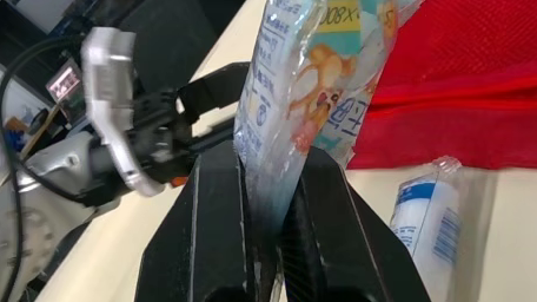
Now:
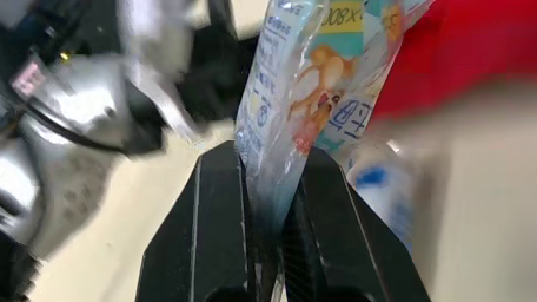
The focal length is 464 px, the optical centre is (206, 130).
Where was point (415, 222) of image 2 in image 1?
[462, 235]
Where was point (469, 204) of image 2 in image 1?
[515, 220]
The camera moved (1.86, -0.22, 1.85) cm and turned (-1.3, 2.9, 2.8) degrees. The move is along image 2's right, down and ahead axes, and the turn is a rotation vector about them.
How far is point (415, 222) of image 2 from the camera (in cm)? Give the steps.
Same point in image 1: (462, 235)
Lens distortion: small
With the camera's turn undone = (462, 235) rotated by (1.3, -2.9, -2.8) degrees = (435, 210)
Disparity in x = 435 - 415 = 20 px
Pixels from centre = 435 - 206 = 229 px
Depth = (focal length × move right - pixels from centre × move ahead) / disparity = (464 × 1.86 - 229 × 1.85) / 20 = (863.04 - 423.65) / 20 = 439.39 / 20 = 22.0 cm
